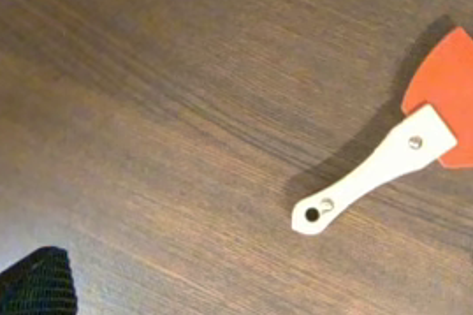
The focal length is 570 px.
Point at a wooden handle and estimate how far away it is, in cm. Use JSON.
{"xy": [421, 139], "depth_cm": 40.8}
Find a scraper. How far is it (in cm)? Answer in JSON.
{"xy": [468, 127], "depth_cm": 40.9}
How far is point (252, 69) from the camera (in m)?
0.436
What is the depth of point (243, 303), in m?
0.409
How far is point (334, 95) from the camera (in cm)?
42.9
